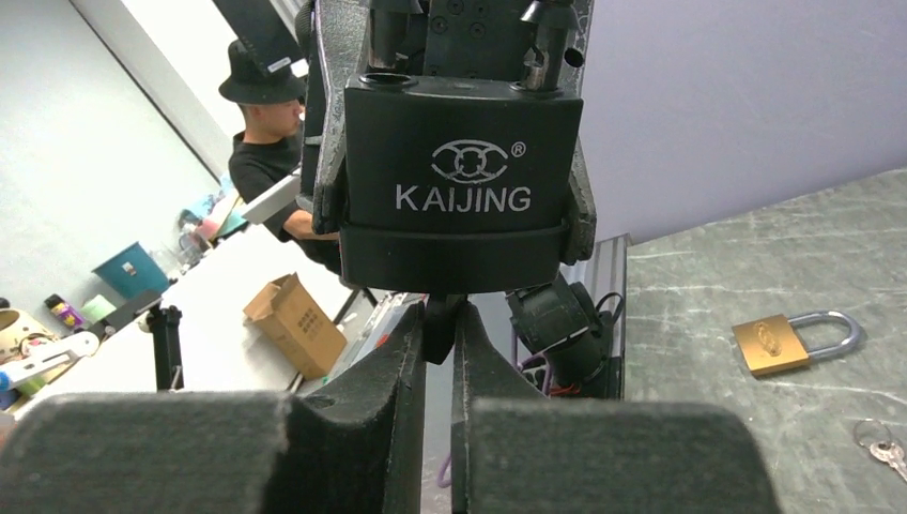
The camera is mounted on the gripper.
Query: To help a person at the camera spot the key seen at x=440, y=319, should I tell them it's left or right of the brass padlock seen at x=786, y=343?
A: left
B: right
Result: A
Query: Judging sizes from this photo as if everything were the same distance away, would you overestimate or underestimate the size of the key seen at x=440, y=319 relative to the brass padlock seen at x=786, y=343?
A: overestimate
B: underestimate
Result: A
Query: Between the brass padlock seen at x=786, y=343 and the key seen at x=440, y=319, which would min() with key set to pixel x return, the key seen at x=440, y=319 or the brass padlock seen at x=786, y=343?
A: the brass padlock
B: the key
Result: B
